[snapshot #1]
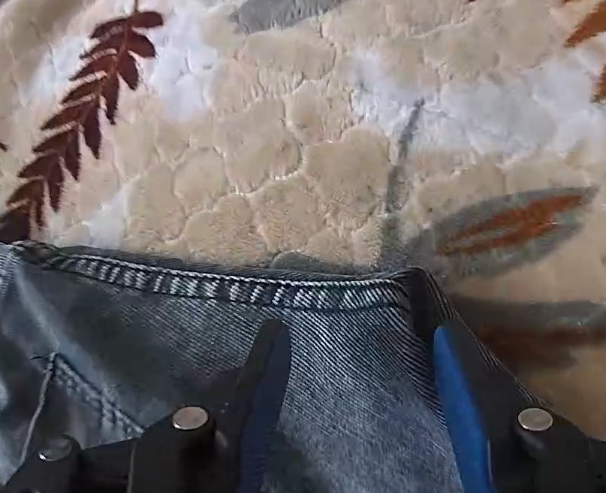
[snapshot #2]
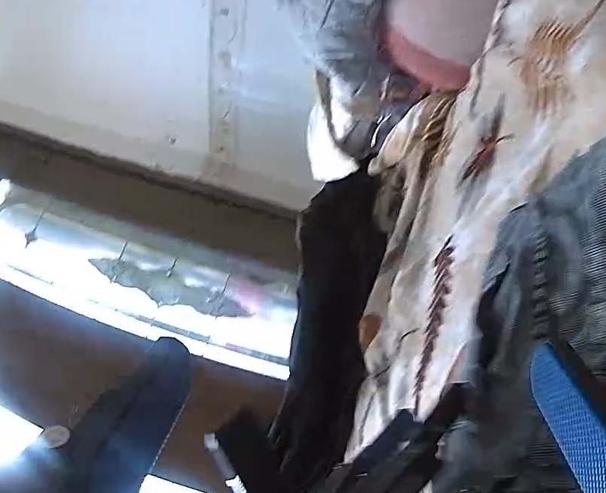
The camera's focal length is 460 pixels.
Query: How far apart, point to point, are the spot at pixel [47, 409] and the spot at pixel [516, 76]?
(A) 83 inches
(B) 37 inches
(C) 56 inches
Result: (C) 56 inches
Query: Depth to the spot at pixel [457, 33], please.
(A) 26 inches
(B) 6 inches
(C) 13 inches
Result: (A) 26 inches
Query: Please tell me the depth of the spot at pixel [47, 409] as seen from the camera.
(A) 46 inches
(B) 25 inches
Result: (A) 46 inches
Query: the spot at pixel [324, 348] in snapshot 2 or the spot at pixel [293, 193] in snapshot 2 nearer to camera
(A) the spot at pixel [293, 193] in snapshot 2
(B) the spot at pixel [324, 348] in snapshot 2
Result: (B) the spot at pixel [324, 348] in snapshot 2
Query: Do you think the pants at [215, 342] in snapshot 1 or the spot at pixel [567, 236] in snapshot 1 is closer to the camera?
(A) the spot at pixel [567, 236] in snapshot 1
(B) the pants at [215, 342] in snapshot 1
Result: (A) the spot at pixel [567, 236] in snapshot 1
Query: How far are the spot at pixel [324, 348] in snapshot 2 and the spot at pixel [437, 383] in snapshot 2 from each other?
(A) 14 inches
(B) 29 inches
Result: (A) 14 inches
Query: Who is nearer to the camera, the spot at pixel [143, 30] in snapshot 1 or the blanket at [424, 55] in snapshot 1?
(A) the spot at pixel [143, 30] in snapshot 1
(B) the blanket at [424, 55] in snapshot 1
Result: (B) the blanket at [424, 55] in snapshot 1
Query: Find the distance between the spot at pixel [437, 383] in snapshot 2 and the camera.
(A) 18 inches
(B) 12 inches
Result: (A) 18 inches
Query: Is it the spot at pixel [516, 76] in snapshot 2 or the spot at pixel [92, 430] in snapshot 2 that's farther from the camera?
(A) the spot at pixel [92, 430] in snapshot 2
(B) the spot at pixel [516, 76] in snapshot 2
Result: (B) the spot at pixel [516, 76] in snapshot 2
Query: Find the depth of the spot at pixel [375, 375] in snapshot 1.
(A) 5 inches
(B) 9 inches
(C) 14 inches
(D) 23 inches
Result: (A) 5 inches
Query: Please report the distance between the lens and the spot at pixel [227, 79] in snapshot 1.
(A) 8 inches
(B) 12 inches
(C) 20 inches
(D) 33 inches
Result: (A) 8 inches
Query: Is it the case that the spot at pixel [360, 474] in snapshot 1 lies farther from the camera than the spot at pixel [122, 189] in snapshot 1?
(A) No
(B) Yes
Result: (A) No
